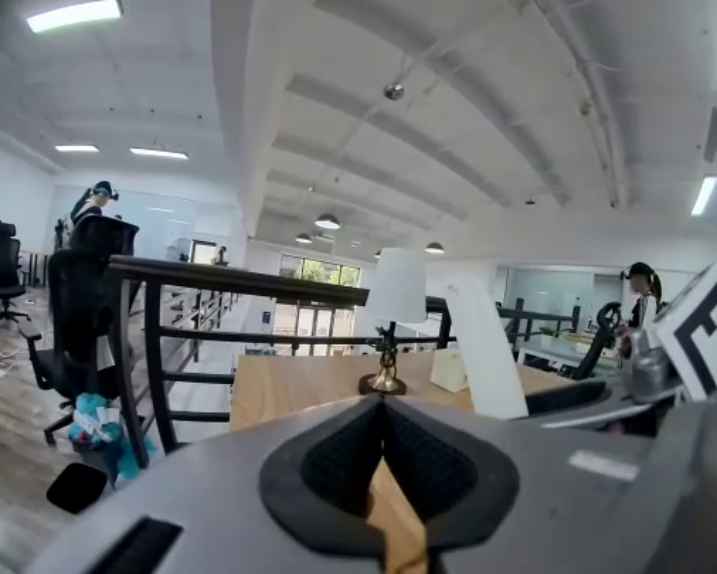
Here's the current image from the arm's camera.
Depth check: is the surface at <226, 418> in front of the surface at <417, 207> from the camera's point of view? Write 1 for yes and 0 for no.
1
Say the depth of the surface at <326, 160>. Measure in m. No need to be exact.
4.1 m.
The surface at <189, 180> — depth in m? No need to be exact.
3.9 m.
From where this photo was taken, how far away is the surface at <417, 176> in m? No need to be exact.
4.4 m.
